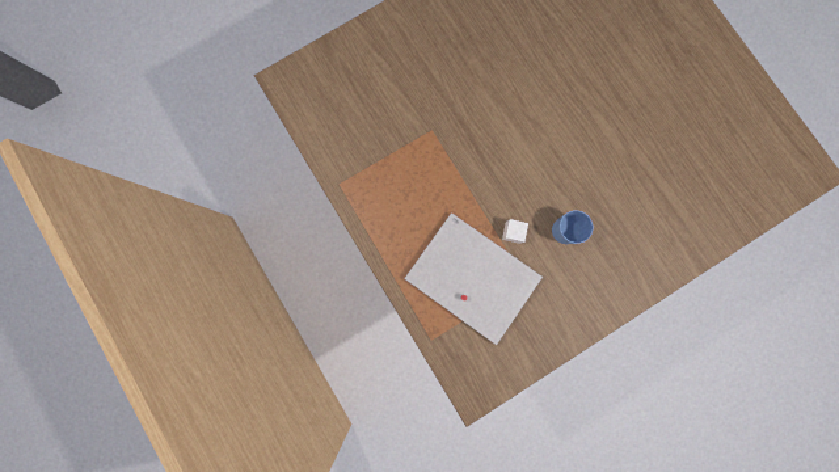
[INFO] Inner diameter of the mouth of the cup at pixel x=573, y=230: 2.2 inches
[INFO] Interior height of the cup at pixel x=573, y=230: 1.8 inches
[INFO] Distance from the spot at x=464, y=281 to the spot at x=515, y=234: 4.9 inches
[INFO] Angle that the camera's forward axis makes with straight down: 6 degrees
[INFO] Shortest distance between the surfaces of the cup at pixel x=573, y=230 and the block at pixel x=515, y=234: 2.0 inches
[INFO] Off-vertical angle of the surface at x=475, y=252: 90 degrees
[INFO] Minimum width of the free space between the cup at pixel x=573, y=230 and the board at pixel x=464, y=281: 2.8 inches
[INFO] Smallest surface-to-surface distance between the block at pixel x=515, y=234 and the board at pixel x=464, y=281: 0.7 inches
